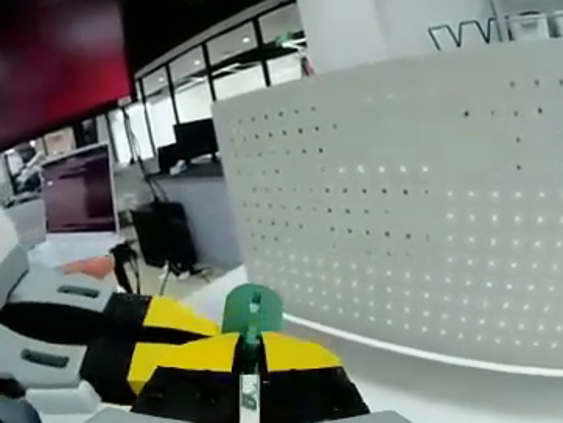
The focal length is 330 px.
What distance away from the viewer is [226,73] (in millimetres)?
4261

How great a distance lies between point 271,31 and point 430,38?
2084 mm

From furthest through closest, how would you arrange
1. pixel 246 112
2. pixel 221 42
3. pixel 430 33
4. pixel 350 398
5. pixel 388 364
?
1. pixel 221 42
2. pixel 430 33
3. pixel 246 112
4. pixel 388 364
5. pixel 350 398

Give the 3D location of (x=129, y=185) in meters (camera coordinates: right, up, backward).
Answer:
(-2.238, 0.354, -4.502)

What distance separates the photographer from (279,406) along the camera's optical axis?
7.1 centimetres

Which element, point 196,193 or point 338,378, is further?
point 196,193

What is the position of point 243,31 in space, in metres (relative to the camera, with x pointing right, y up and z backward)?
(-0.463, 2.348, -3.833)

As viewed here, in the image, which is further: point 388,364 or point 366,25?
point 366,25

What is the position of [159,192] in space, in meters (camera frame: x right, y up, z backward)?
(-1.066, 0.160, -2.741)

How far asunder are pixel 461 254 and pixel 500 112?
0.15 m

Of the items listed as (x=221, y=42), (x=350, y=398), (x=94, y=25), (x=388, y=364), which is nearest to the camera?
(x=350, y=398)

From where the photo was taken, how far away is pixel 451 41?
2.09m

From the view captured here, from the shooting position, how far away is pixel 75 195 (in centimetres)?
75.2

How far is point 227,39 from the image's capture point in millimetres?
4038

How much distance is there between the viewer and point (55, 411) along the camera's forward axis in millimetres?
101

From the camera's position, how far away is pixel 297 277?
49.7cm

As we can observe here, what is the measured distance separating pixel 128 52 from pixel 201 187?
6.185 feet

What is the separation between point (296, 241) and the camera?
0.47 metres

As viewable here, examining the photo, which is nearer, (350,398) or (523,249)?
(350,398)

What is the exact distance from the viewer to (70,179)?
752mm

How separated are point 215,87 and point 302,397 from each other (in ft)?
15.96

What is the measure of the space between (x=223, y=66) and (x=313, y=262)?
4407 mm

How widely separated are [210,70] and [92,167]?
4195mm
